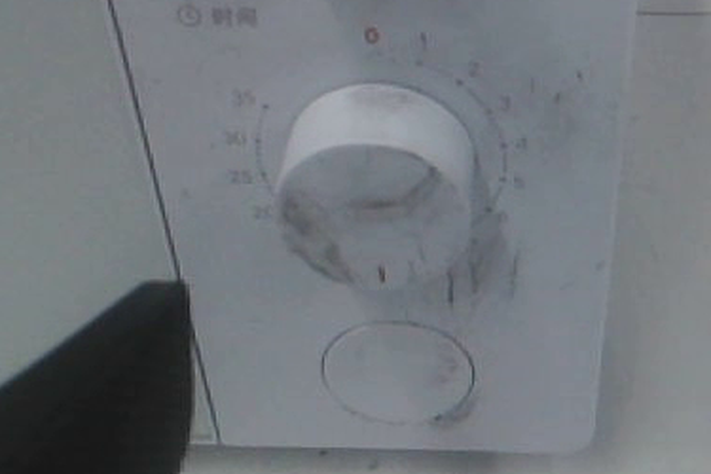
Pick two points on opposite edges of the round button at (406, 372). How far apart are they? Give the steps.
Physical size ~ 3.5 cm
Edge pixels: (323, 372), (473, 372)
Apparent size = 473 - 323 = 150 px
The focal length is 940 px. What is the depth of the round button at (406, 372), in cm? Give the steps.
Depth = focal length * physical size / apparent size = 940 * 3.5 / 150 = 21.9 cm
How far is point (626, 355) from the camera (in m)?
0.28
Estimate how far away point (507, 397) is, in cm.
22.5
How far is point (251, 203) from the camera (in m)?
0.19
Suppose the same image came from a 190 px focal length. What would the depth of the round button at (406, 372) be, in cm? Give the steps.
Depth = focal length * physical size / apparent size = 190 * 3.5 / 150 = 4.4 cm
